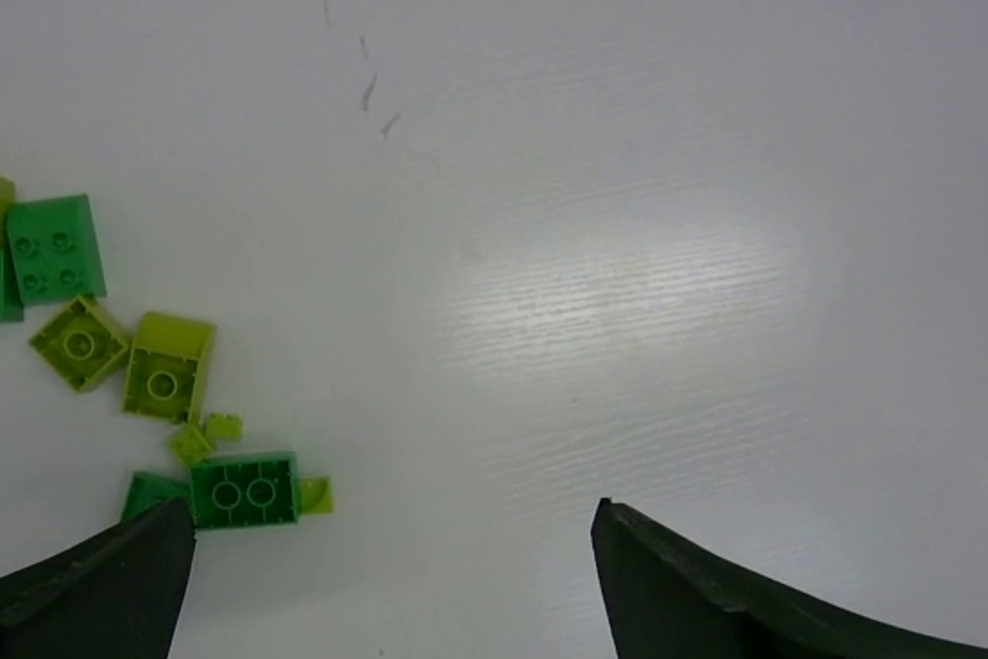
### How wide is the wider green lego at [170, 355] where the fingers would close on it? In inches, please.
around 1.4 in

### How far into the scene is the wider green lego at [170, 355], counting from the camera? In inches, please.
around 12.4 in

